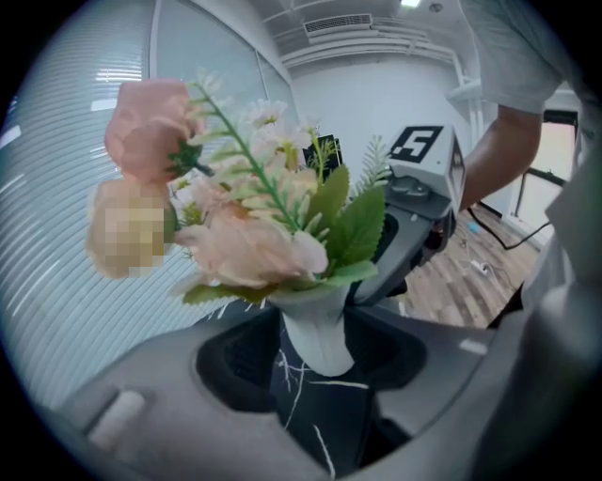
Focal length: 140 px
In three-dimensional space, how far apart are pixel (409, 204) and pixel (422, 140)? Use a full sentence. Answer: A straight line from pixel (409, 204) to pixel (422, 140) would be 6.9 centimeters long.
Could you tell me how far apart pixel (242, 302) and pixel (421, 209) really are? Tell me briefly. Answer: Straight-line distance, pixel (242, 302) to pixel (421, 209): 46.7 centimeters.
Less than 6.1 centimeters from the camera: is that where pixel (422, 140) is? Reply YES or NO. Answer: NO.
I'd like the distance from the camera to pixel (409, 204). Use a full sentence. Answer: Along the camera's viewing axis, pixel (409, 204) is 11.4 centimeters out.
